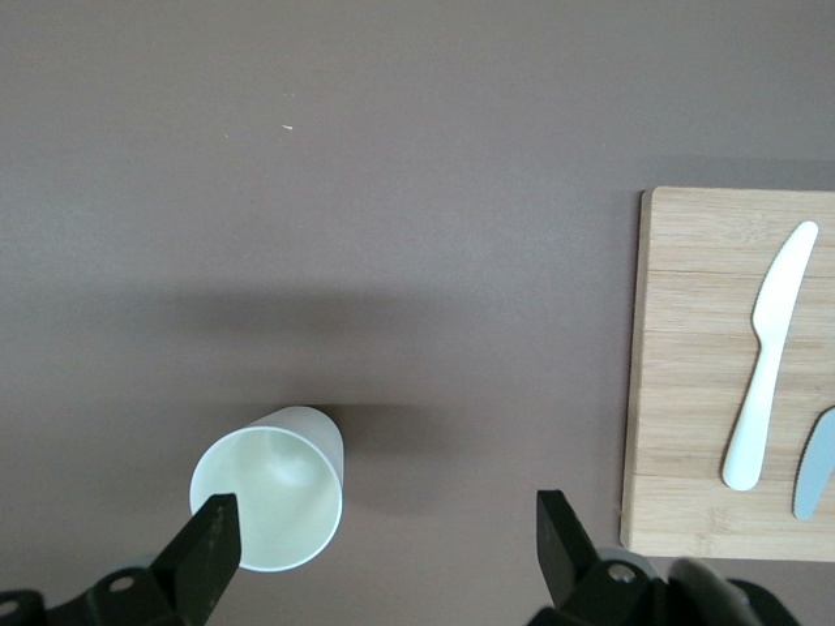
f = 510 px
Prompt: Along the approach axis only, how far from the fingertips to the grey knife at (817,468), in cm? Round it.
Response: 15 cm

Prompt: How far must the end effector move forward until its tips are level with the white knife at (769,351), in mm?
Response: 152 mm

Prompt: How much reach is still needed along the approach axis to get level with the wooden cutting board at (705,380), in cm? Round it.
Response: 15 cm

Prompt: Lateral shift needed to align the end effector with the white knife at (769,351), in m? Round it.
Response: right by 0.23 m

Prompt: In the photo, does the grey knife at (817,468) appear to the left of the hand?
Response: no

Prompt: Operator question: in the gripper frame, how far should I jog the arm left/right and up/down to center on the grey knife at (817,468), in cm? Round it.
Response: right by 27 cm; down by 6 cm

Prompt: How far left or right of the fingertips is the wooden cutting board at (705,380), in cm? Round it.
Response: right by 19 cm

